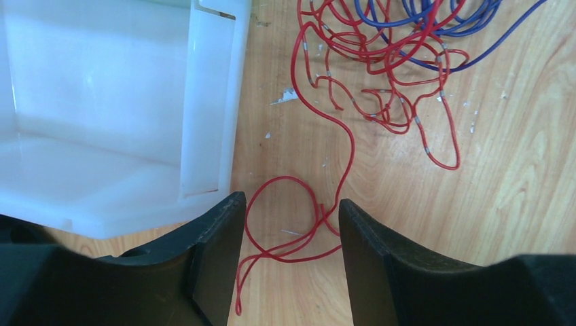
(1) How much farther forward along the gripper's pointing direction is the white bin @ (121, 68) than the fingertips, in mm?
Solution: 84 millimetres.
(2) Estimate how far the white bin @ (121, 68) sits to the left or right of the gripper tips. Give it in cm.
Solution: That's 11 centimetres left.
